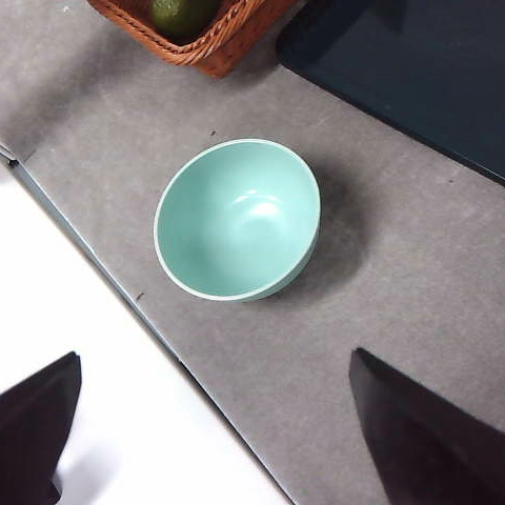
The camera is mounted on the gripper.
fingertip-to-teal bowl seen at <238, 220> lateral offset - right: 1.8 centimeters
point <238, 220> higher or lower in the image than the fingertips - higher
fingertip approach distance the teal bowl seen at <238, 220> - 25.5 centimeters
